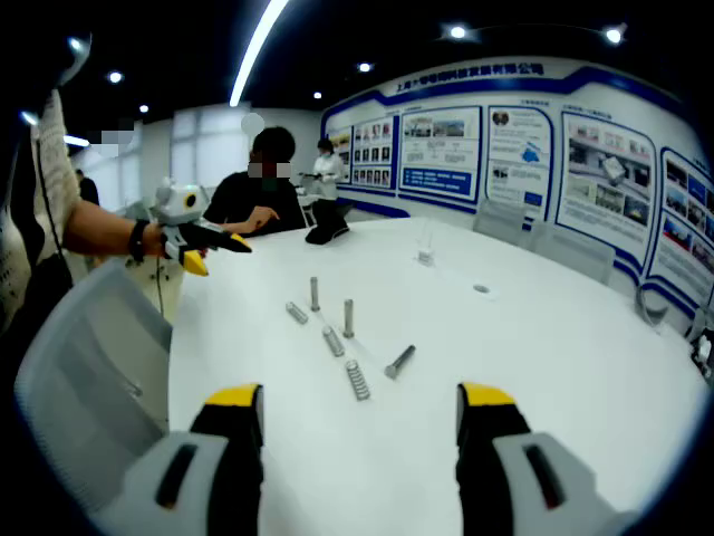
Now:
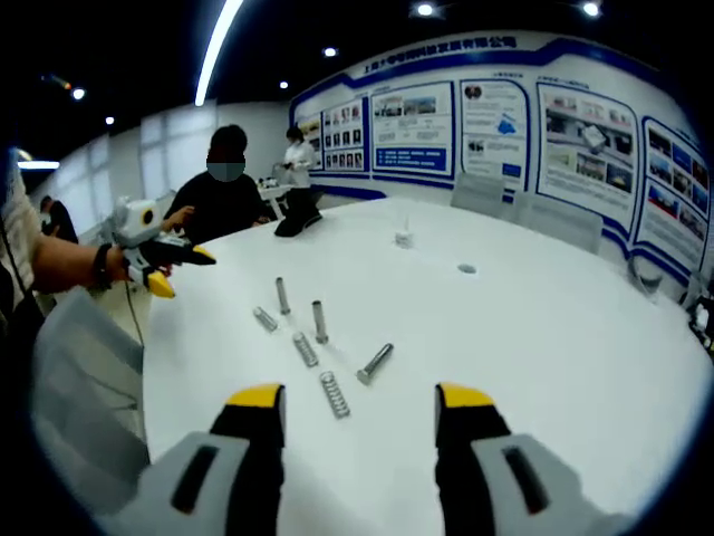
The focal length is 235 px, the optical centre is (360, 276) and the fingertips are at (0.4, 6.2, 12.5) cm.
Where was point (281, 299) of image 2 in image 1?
[313, 297]
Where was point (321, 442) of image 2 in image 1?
[343, 422]
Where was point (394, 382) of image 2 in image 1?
[416, 380]
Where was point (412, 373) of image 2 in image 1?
[430, 372]
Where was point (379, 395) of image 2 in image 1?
[402, 390]
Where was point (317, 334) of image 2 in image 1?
[344, 330]
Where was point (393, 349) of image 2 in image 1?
[415, 351]
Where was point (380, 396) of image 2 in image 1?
[403, 391]
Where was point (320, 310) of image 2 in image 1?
[351, 309]
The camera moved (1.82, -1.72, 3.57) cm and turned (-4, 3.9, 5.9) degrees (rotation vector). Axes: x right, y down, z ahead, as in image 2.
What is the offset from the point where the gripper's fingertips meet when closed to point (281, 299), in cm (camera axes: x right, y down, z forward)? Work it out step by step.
Match in image 1: (313, 297)
Lens distortion: too large to triangulate
Depth ≈ 32.7 cm
Right of the camera ≈ -11.5 cm
Down from the camera ≈ 3.4 cm
From the fingertips = (right, down, depth) - fingertips = (-11.5, 3.4, 32.7) - (0.4, 6.2, 12.5) = (-11.9, -2.8, 20.2) cm
Is that point where the fingertips would close? no
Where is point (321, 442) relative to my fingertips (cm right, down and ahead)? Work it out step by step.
Match in image 1: (343, 422)
Lens distortion: too large to triangulate
Depth ≈ 16.8 cm
Right of the camera ≈ -3.4 cm
Down from the camera ≈ 14.7 cm
From the fingertips = (right, down, depth) - fingertips = (-3.4, 14.7, 16.8) - (0.4, 6.2, 12.5) = (-3.8, 8.5, 4.3) cm
Is that point where the fingertips would close? no
